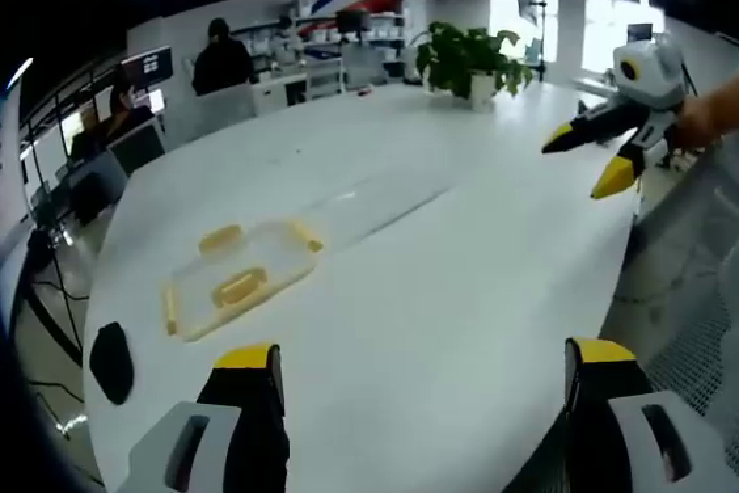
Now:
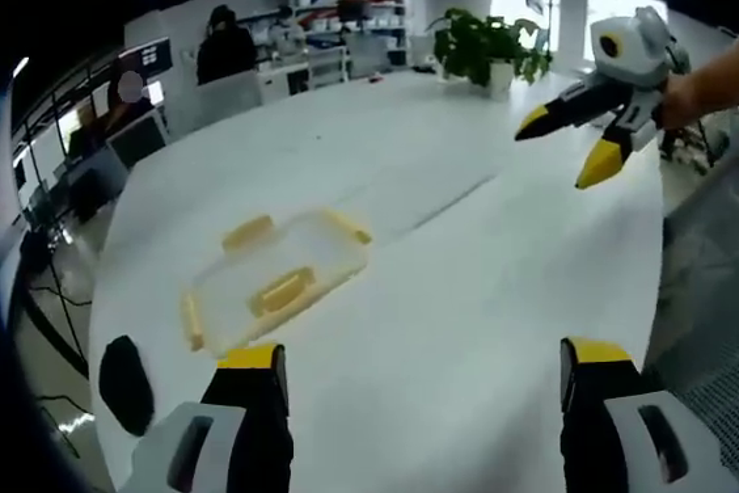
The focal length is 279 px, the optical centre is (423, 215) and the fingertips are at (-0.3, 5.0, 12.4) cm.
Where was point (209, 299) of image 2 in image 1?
[185, 292]
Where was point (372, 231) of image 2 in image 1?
[324, 240]
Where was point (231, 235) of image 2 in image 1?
[206, 239]
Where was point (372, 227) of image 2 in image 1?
[328, 236]
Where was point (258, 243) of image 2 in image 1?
[230, 247]
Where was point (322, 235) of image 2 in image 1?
[282, 242]
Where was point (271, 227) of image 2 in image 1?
[240, 234]
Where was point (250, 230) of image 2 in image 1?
[223, 235]
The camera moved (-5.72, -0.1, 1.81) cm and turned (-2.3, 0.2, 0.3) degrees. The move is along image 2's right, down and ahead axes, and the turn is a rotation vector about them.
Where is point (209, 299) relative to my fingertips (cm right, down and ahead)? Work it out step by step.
In image 1: (185, 292)
Lens distortion: too large to triangulate
Depth by eye ≈ 19.7 cm
Right of the camera ≈ -20.3 cm
Down from the camera ≈ 7.9 cm
Offset = (right, down, depth) - fingertips = (-20.3, 7.9, 19.7) - (-0.3, 5.0, 12.4) = (-20.0, 2.9, 7.3) cm
Between the fingers? no
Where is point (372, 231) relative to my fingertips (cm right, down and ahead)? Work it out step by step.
In image 1: (324, 240)
Lens distortion: too large to triangulate
Depth by eye ≈ 28.2 cm
Right of the camera = (x - centre x) * depth / focal length = (372 - 423) * 28.2 / 279 = -5.2 cm
Down from the camera = (y - centre y) * depth / focal length = (231 - 215) * 28.2 / 279 = 1.6 cm
Offset = (right, down, depth) - fingertips = (-5.2, 1.6, 28.2) - (-0.3, 5.0, 12.4) = (-4.9, -3.4, 15.8) cm
Between the fingers? no
